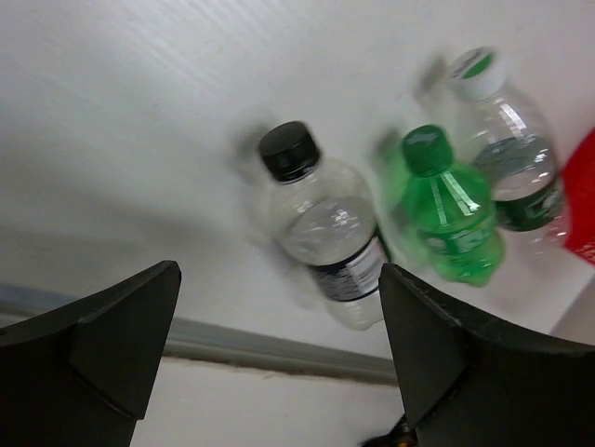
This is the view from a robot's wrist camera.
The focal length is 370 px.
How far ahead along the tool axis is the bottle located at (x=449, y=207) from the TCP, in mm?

Approx. 89 millimetres.

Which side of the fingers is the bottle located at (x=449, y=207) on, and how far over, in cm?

About 11.5 centimetres right, I think.

